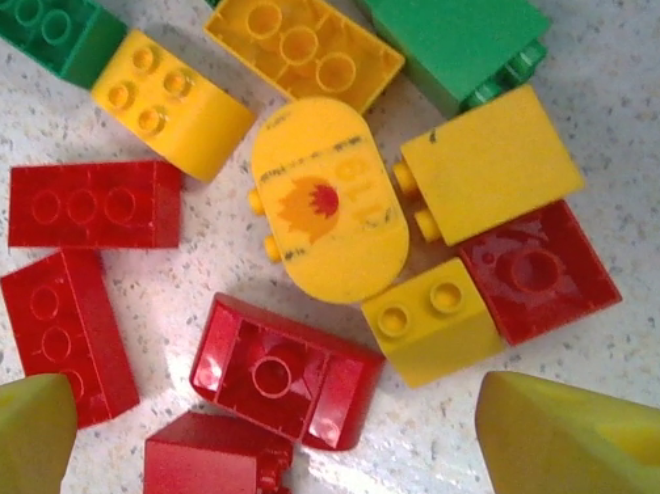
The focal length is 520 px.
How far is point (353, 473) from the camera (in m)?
0.176
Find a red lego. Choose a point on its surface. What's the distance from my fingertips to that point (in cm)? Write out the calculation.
Where the fingertips would meet: pixel (274, 400), depth ≈ 9.3 cm
Red lego: pixel (59, 308), depth ≈ 19.0 cm
Ahead = object depth − fingertip depth = 19.0 − 9.3 = 9.7 cm
Right of the fingertips ≈ -7.8 cm
Down from the fingertips ≈ 0.2 cm
Distance = √(ahead² + right² + down²) = √(9.7² + (-7.8)² + 0.2²) = 12.4 cm
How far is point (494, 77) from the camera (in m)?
0.146
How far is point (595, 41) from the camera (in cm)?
16.3
